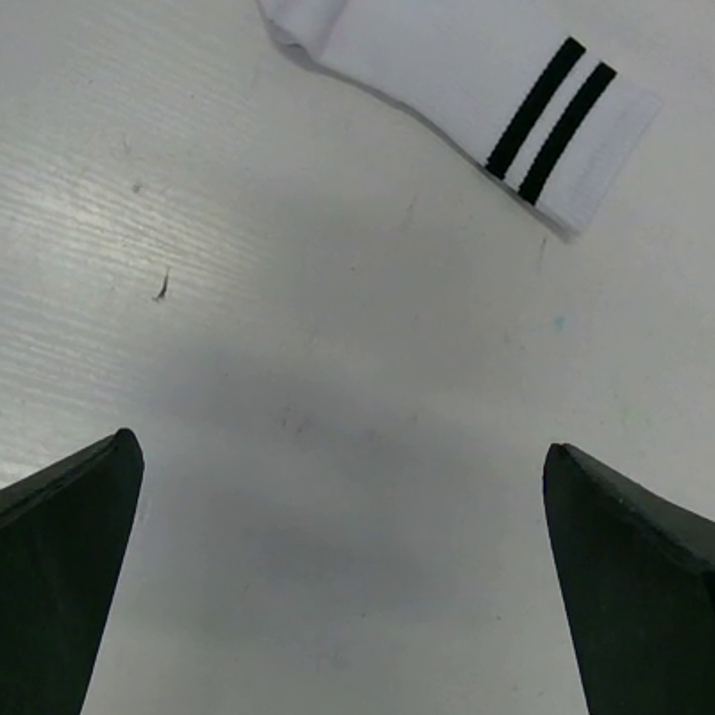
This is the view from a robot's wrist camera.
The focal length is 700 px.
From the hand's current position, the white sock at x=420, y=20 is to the right.
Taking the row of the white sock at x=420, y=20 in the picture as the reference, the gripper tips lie below it.
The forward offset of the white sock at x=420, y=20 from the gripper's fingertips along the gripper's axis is 8.4 in.
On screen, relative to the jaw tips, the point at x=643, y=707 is lower.
